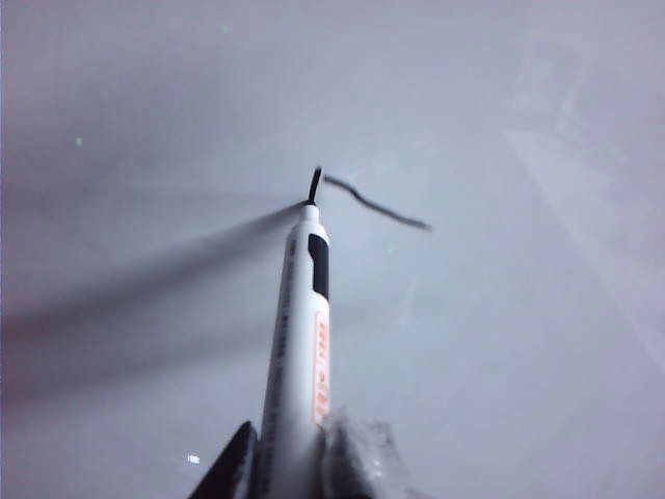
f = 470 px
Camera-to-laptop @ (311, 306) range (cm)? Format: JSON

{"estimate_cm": null}

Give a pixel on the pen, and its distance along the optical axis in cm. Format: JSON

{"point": [298, 343], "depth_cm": 10.3}

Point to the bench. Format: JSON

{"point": null}

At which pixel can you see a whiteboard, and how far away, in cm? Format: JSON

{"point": [499, 343], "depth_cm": 19.5}

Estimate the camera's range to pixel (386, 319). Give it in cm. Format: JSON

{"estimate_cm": 20.0}

